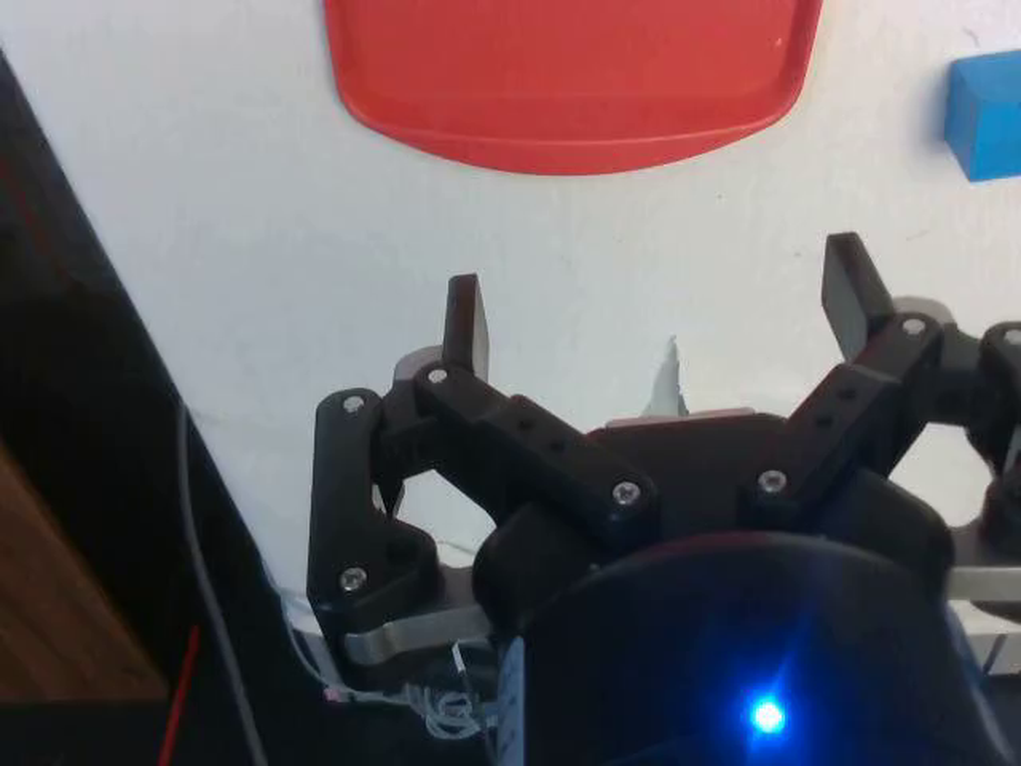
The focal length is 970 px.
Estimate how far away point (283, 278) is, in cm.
66.0
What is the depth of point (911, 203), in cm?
60.7
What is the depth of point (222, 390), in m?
0.739
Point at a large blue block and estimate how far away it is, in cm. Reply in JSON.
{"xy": [986, 114], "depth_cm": 50.8}
